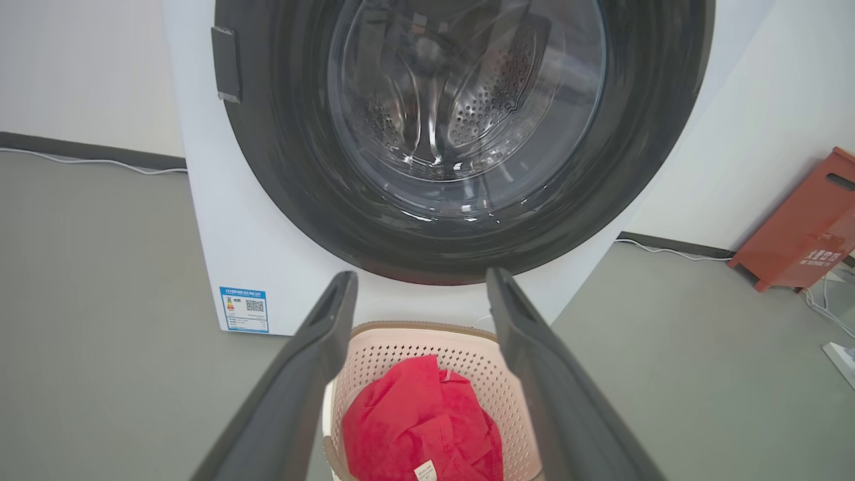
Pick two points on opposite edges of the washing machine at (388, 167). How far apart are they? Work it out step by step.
True size ≈ 57.0 cm
Edge pixels: (188, 167), (660, 167)
Apparent size = 660 - 188 = 472 px
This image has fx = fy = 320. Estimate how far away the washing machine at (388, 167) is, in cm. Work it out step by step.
Distance from the camera = focal length × true size / apparent size = 320 × 57.0 / 472 = 38.6 cm
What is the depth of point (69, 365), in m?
0.480
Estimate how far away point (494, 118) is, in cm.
40.7
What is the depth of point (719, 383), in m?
0.764
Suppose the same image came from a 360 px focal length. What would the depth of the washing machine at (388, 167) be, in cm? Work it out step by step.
Distance from the camera = focal length × true size / apparent size = 360 × 57.0 / 472 = 43.5 cm
